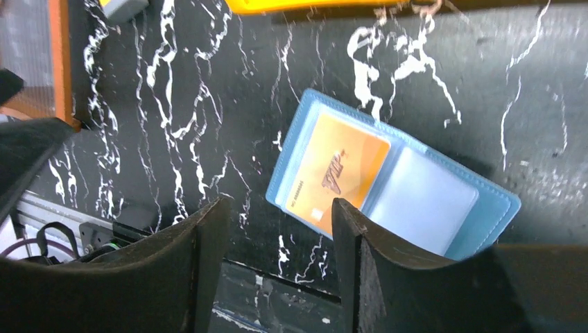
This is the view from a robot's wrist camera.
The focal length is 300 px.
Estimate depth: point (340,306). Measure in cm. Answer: 26.6
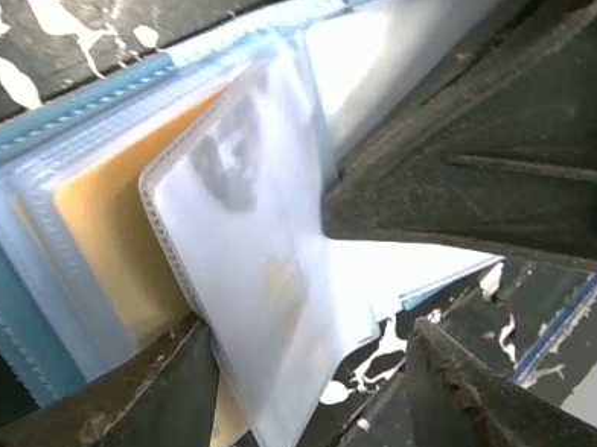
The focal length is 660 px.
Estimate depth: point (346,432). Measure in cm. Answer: 23.1
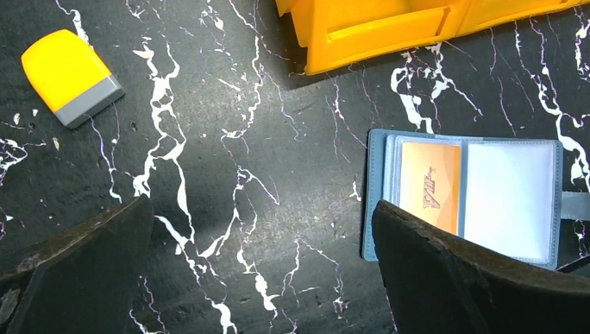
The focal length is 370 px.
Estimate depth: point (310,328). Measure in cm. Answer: 28.9
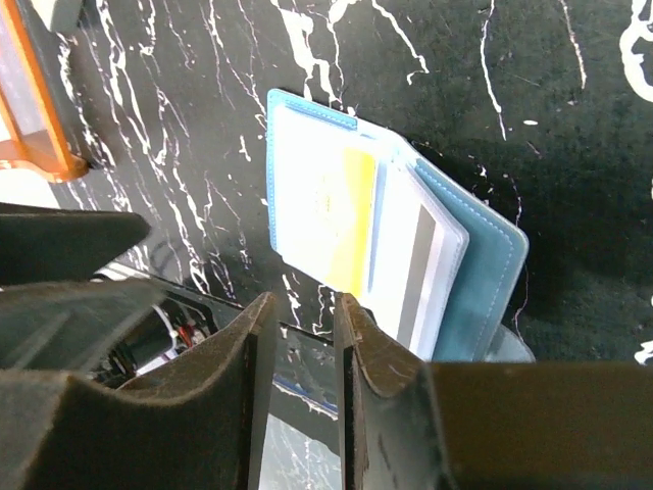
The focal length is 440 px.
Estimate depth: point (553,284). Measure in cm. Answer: 17.0
